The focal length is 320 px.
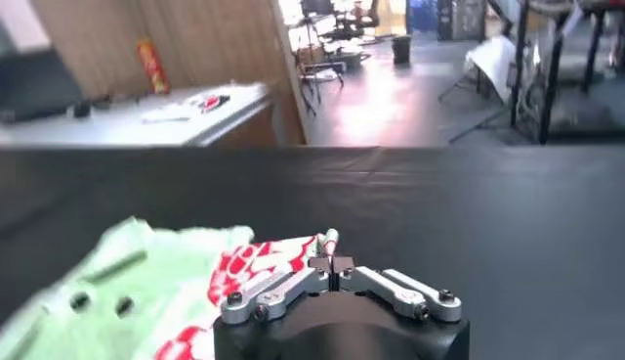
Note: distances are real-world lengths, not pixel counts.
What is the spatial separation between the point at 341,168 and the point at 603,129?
2336 mm

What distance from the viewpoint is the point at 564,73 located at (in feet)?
9.34

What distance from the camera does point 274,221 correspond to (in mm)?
371

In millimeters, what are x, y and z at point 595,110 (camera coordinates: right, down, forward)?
(1955, -521, 2218)

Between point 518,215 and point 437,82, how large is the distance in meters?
3.67

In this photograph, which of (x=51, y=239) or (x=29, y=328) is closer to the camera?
(x=29, y=328)

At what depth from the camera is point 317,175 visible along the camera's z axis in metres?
0.44

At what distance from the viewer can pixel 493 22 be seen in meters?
4.81

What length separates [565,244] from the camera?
0.26m

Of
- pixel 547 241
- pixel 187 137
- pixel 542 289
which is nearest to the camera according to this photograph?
pixel 542 289

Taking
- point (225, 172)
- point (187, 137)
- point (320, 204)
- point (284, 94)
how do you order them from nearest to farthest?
point (320, 204) → point (225, 172) → point (187, 137) → point (284, 94)

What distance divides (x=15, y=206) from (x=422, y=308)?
70.3cm

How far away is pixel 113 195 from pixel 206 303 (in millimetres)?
360

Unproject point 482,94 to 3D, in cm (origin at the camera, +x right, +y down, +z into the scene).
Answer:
(156.5, -84.2, 297.2)

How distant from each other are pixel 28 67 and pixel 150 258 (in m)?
1.42

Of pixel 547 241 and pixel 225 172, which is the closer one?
pixel 547 241

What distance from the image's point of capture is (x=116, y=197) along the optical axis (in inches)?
20.13

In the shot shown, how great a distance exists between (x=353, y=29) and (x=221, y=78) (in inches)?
188.01

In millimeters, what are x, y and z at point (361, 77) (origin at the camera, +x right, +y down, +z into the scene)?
(648, -1473, 4421)

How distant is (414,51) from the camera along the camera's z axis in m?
5.30

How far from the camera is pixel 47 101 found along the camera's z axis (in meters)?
1.29

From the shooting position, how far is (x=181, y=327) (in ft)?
0.84

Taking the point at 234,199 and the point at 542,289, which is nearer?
the point at 542,289
